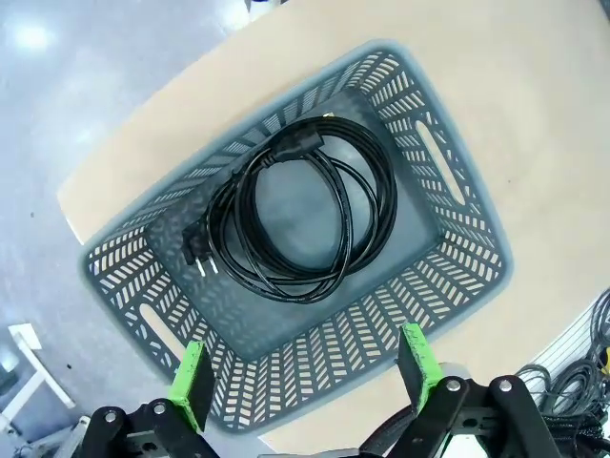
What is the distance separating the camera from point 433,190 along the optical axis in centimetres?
32.0

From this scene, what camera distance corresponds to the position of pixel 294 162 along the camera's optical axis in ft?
1.107

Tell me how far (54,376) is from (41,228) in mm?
792

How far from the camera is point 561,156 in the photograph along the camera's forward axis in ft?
1.188

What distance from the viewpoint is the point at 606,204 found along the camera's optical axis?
39.0 centimetres

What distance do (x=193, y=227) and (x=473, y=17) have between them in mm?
397

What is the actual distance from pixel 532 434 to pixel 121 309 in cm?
28.3

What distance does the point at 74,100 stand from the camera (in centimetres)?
99.5

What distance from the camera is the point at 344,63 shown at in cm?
20.4

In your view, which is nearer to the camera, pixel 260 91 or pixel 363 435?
pixel 260 91

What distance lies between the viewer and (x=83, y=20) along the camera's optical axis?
0.892 m

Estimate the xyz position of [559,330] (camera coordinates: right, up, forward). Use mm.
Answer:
(402, -136, 443)

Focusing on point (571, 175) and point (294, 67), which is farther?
point (571, 175)

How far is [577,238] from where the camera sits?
1.308ft

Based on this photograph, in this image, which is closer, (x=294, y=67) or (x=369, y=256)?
(x=294, y=67)

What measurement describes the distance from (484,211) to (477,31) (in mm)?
237

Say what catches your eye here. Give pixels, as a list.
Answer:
- floor (33, 39)

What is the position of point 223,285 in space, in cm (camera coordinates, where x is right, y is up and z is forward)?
(-9.6, -4.3, 36.5)
